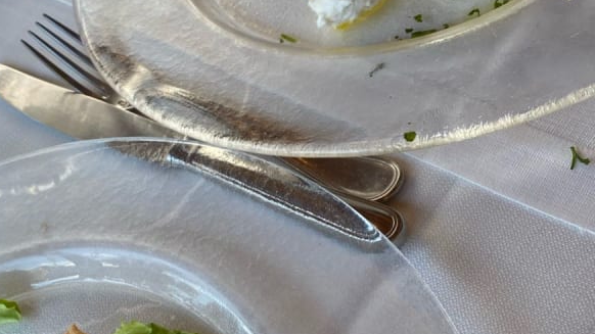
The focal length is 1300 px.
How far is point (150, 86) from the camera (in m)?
0.621
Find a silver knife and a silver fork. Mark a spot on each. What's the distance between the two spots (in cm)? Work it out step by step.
Silver knife: pixel (129, 125), depth ≈ 62.4 cm
Silver fork: pixel (328, 173), depth ≈ 58.2 cm
Difference across the image ≈ 9.5 cm
Depth difference = 62.4 - 58.2 = 4.2 cm
Distance = sqrt(difference across the image^2 + depth difference^2) = sqrt(9.5^2 + 4.2^2) = 10.4 cm
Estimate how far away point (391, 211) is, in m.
0.566
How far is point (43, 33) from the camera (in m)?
0.710
